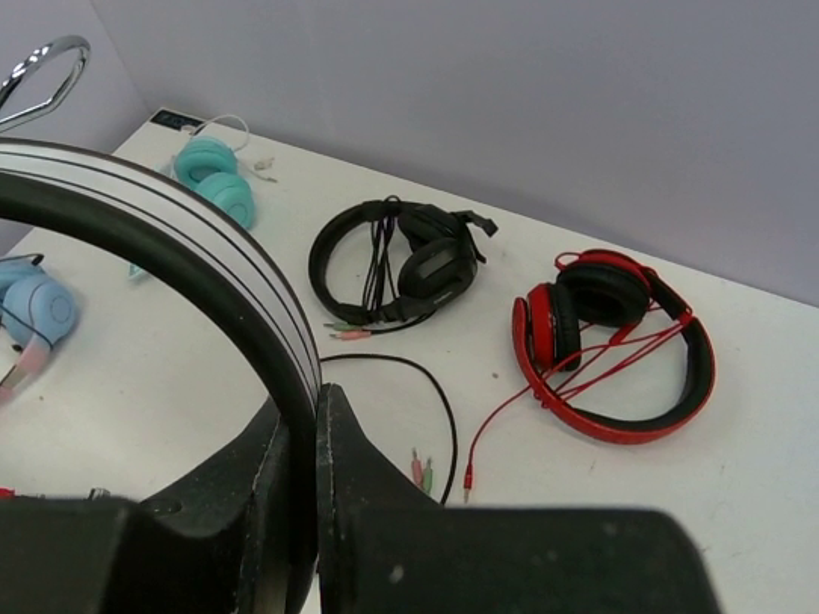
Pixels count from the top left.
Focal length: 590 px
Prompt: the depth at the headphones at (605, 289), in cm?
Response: ~55.7 cm

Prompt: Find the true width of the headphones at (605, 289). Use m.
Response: ~0.171 m

